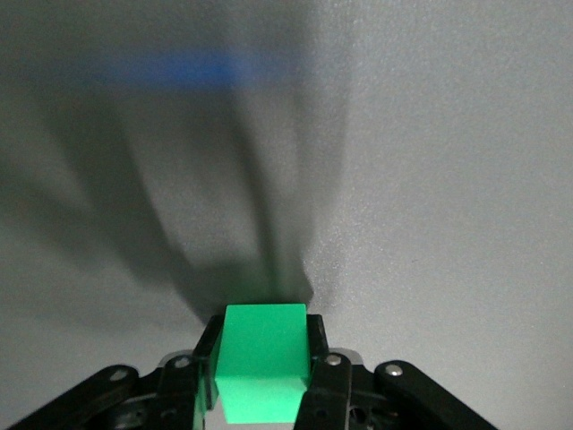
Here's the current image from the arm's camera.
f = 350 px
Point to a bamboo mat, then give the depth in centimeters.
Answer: I don't see the bamboo mat anywhere in the frame.
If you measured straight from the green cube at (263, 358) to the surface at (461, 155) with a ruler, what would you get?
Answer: 11cm
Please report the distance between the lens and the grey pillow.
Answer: The camera can't see the grey pillow from here.
